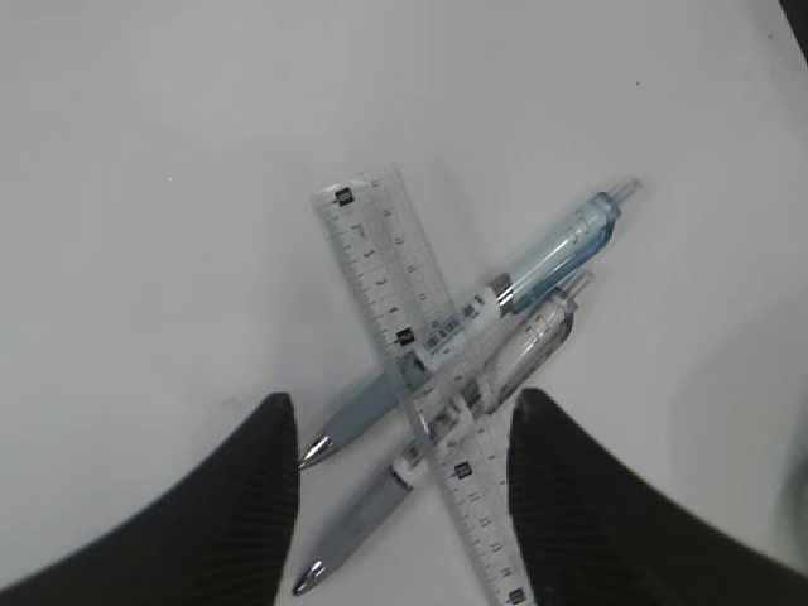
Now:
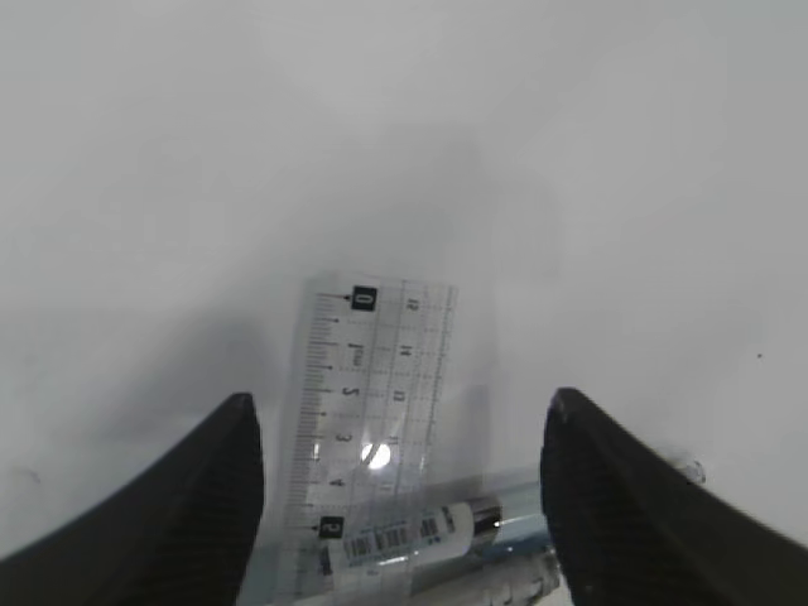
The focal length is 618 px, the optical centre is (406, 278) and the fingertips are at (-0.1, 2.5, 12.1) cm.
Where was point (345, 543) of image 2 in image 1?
[423, 344]
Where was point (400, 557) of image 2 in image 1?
[458, 334]
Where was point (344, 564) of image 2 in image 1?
[427, 355]
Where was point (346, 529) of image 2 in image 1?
[415, 334]
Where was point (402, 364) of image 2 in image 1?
[389, 221]
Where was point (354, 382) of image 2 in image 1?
[368, 247]
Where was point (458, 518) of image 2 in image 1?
[485, 296]
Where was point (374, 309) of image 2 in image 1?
[354, 199]
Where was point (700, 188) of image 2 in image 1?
out of view
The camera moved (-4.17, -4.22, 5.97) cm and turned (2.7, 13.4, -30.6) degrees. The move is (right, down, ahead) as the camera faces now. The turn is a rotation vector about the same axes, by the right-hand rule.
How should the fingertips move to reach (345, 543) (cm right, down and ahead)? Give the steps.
Same point in image 1: (423, 344)
Lens distortion: small
Corrected for the turn = (423, 344) rotated by (-2.7, -13.4, 30.6) degrees = (238, 335)
Parallax in y = 335 − 543 = -208 px
Pixels from centre = 335 − 278 = 57 px
Depth = (focal length × move down − pixels from centre × move ahead) ÷ parallax = (618 × (-4.22) − 57 × 5.97) ÷ (-208) = (-2607.96 − 340.29) ÷ (-208) = -2948.25 ÷ (-208) = 14.2 cm
Right of the camera = (x − centre x) × depth ÷ focal length = (345 − 406) × 14.2 ÷ 618 = -1.4 cm
Down from the camera = (y − centre y) × depth ÷ focal length = (543 − 278) × 14.2 ÷ 618 = 6.1 cm
From the fingertips = (right, down, depth) − fingertips = (-1.4, 6.1, 14.2) − (-0.1, 2.5, 12.1) = (-1.3, 3.6, 2.1) cm
Would the fingertips close on that exact spot? no
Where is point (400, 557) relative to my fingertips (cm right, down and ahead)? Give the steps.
Same point in image 1: (458, 334)
Lens distortion: small
Corrected for the turn = (458, 334) rotated by (-2.7, -13.4, 30.6) degrees = (275, 344)
Parallax in y = 344 − 557 = -213 px
Pixels from centre = 344 − 278 = 66 px
Depth = (focal length × move down − pixels from centre × move ahead) ÷ parallax = (618 × (-4.22) − 66 × 5.97) ÷ (-213) = (-2607.96 − 394.02) ÷ (-213) = -3001.98 ÷ (-213) = 14.1 cm
Right of the camera = (x − centre x) × depth ÷ focal length = (400 − 406) × 14.1 ÷ 618 = -0.1 cm
Down from the camera = (y − centre y) × depth ÷ focal length = (557 − 278) × 14.1 ÷ 618 = 6.4 cm
From the fingertips = (right, down, depth) − fingertips = (-0.1, 6.4, 14.1) − (-0.1, 2.5, 12.1) = (0.0, 3.9, 2.0) cm
Would the fingertips close on that exact spot? no
